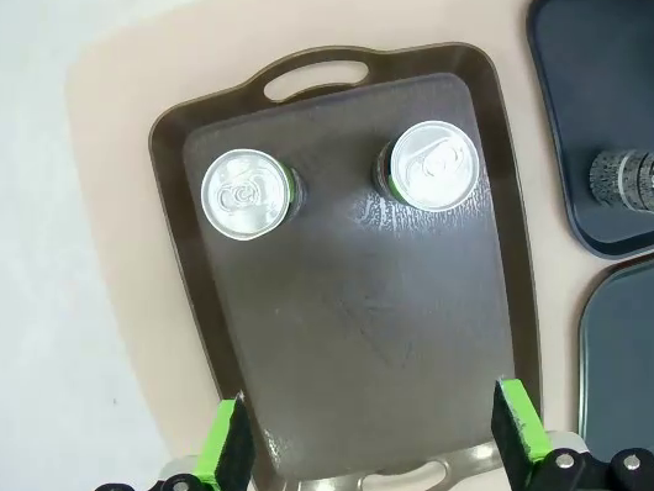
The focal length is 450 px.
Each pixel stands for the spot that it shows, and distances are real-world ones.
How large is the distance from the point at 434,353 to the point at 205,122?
28.2cm

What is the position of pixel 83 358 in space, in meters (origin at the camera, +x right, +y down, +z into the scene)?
(-0.251, 0.113, 0.403)

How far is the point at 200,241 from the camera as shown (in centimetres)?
37.5

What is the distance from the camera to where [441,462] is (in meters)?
0.402

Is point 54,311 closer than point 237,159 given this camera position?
No

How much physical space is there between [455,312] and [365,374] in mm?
98

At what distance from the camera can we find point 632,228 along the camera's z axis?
1.191 ft

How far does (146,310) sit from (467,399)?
12.32 inches

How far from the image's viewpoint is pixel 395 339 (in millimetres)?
385

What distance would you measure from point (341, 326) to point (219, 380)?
119mm

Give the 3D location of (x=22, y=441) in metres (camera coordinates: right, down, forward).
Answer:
(-0.383, 0.239, 0.430)

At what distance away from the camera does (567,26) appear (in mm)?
336

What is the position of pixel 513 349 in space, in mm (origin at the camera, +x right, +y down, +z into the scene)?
(174, 96, 383)

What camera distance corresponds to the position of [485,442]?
401 millimetres

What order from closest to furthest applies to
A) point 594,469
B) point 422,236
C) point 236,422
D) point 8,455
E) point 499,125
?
1. point 594,469
2. point 236,422
3. point 499,125
4. point 422,236
5. point 8,455

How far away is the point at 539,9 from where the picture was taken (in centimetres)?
33.3

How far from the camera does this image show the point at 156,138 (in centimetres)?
33.9

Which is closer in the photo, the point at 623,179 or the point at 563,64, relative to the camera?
the point at 623,179

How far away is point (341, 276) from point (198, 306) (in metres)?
0.124

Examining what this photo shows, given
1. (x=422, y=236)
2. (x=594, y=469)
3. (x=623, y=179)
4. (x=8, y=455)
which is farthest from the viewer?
(x=8, y=455)

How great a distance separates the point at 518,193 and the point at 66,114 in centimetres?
41.3

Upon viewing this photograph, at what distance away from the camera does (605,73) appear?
34.1 cm
